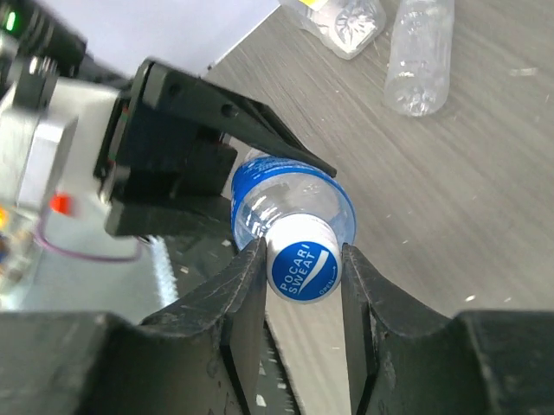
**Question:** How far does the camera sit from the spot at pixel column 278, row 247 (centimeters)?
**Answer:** Approximately 13.5 centimeters

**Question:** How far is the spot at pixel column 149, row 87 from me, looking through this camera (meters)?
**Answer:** Approximately 0.197 meters

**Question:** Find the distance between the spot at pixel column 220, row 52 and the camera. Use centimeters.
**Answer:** Approximately 73.8 centimeters

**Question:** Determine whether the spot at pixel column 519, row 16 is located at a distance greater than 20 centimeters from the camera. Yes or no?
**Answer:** Yes

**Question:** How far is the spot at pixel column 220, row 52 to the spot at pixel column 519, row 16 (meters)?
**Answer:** Approximately 0.524 meters

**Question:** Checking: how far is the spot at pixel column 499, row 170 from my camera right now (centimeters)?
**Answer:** Approximately 33.5 centimeters

